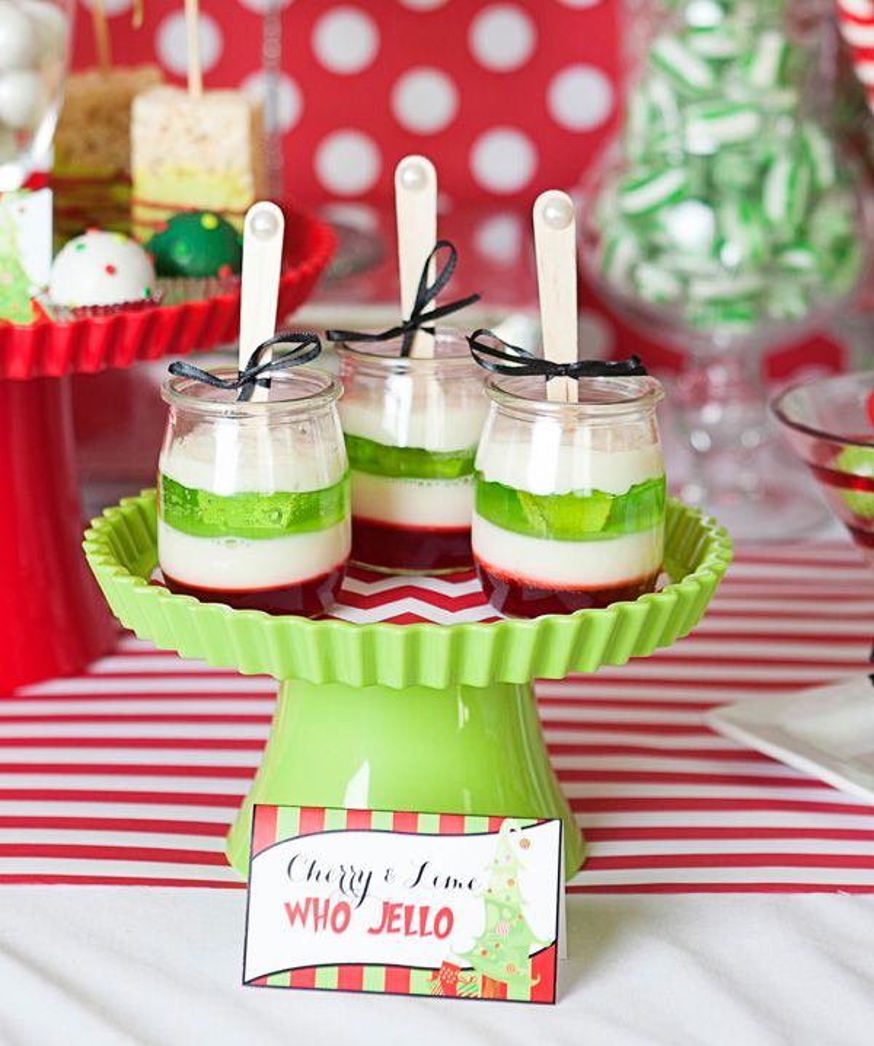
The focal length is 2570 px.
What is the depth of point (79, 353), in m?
0.970
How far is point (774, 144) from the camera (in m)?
1.242
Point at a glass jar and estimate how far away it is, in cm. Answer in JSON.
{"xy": [254, 494], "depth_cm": 83.8}
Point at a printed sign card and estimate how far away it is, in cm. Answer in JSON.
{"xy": [404, 902], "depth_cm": 82.7}
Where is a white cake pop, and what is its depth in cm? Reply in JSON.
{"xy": [101, 271], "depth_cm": 97.7}
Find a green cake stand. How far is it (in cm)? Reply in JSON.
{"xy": [404, 681], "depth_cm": 82.6}
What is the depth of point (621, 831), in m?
0.945
